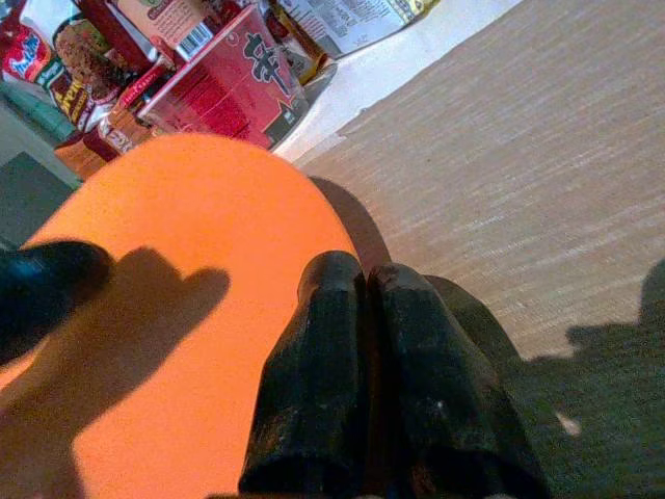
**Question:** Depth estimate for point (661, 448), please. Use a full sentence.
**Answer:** The range from the camera to point (661, 448) is 6.7 cm.

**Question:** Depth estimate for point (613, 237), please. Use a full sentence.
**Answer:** The range from the camera to point (613, 237) is 8.9 cm.

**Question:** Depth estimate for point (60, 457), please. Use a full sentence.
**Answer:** The range from the camera to point (60, 457) is 13.9 cm.

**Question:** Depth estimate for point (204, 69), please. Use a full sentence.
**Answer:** The range from the camera to point (204, 69) is 28.1 cm.

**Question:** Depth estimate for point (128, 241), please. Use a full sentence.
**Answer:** The range from the camera to point (128, 241) is 17.3 cm.

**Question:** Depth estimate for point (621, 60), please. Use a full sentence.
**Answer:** The range from the camera to point (621, 60) is 11.9 cm.

